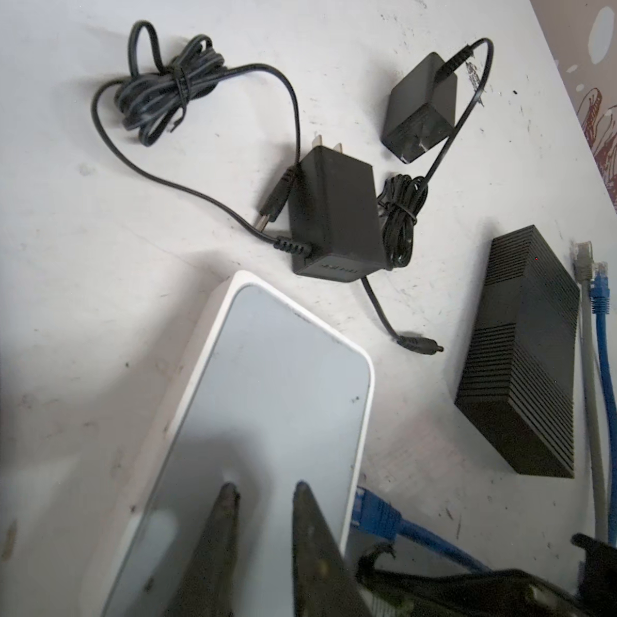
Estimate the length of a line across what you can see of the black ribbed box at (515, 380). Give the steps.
Real size ≈ 14.9 cm
Edge pixels: (513, 469), (520, 229)
Size in pixels = √((520 − 513)² + (469 − 229)²) = 240 px
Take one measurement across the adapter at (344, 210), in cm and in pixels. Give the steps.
Real size ≈ 4.0 cm
Edge pixels: (289, 215), (377, 208)
Size in pixels = √((377 − 289)² + (215 − 208)²) = 88 px
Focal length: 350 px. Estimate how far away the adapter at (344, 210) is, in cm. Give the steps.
Depth = focal length × real size ÷ size in pixels = 350 × 4.0 ÷ 88 = 15.9 cm
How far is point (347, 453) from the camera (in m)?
0.12
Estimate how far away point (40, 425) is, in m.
0.10
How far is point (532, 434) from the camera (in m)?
0.18
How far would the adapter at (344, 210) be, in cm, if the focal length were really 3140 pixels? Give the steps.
Depth = focal length × real size ÷ size in pixels = 3140 × 4.0 ÷ 88 = 142.7 cm
